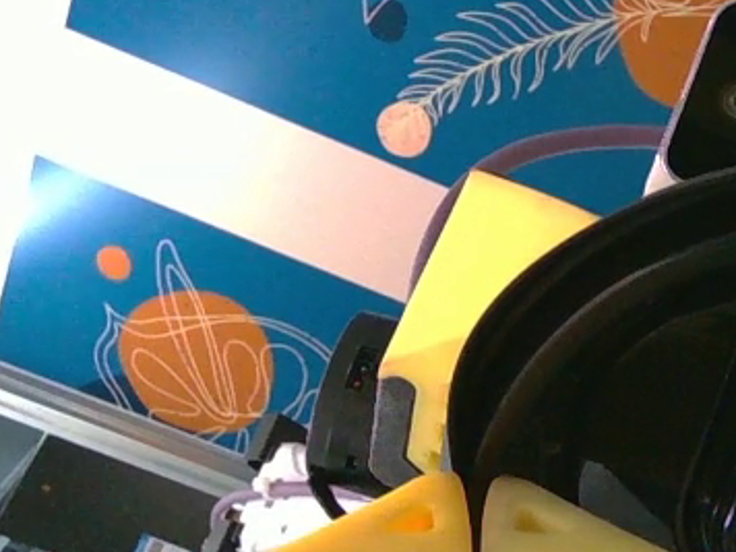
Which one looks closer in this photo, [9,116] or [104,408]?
[9,116]

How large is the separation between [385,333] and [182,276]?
1.918 feet

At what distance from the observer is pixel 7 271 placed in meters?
0.838

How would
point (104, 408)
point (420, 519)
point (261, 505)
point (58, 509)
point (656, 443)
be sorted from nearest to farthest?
point (420, 519) → point (656, 443) → point (261, 505) → point (104, 408) → point (58, 509)

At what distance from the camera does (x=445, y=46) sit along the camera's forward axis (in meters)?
0.674

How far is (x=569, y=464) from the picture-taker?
106 millimetres

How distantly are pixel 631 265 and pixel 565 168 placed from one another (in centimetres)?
63.1

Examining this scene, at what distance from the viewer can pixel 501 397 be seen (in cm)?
9.4

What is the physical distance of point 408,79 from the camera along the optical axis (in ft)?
2.265

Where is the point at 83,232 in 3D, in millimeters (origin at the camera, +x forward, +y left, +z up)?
(805, 267, 42)

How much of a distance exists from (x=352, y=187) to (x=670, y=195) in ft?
2.169

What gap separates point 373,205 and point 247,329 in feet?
0.606

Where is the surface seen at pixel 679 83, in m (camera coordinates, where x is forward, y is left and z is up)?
(0.651, -0.262, 0.162)

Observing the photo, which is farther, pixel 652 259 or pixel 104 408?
pixel 104 408

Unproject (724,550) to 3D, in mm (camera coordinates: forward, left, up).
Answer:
(105, -47, -37)

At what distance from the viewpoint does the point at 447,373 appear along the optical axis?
0.108 m

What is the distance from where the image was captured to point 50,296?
841mm

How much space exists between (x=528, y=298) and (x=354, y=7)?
0.627 meters

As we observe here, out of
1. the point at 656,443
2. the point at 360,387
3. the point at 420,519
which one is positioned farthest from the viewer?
the point at 360,387

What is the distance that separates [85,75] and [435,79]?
0.309 m

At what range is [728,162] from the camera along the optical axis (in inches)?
6.54

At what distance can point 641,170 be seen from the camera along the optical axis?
685 millimetres
